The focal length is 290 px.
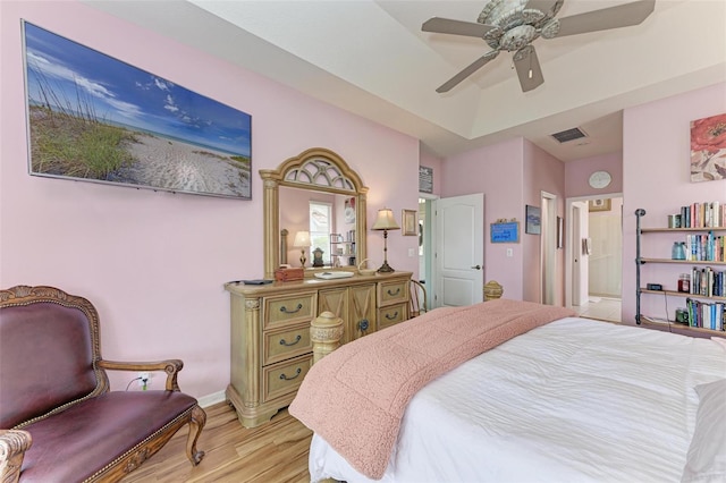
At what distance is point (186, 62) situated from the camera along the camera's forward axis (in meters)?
2.06

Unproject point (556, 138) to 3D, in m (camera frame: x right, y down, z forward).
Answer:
(2.62, -1.39, 3.89)

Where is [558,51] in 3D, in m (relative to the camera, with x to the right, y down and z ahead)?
(1.89, -1.83, 2.77)

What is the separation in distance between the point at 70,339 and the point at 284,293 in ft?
3.63

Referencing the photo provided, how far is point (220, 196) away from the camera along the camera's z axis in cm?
215

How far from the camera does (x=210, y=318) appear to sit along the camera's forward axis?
2178mm

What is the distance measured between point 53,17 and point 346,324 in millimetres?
2647

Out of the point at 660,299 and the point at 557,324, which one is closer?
the point at 557,324

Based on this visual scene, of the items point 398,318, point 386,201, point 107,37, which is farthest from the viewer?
point 386,201

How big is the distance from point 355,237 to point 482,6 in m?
2.23

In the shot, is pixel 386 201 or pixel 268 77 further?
pixel 386 201

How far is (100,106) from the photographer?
1637 mm

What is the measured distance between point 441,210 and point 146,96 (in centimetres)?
377

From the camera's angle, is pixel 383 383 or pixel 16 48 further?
pixel 16 48

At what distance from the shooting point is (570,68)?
2848 millimetres

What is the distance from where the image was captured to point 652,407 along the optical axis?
2.95 feet

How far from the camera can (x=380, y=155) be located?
337 centimetres

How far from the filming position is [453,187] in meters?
4.52

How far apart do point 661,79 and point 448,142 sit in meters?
2.03

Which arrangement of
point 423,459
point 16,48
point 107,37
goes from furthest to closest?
1. point 107,37
2. point 16,48
3. point 423,459

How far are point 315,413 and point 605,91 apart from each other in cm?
365

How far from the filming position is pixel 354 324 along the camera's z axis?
2.49 meters

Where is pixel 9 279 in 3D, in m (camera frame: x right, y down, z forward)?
(-1.83, 0.20, 1.48)
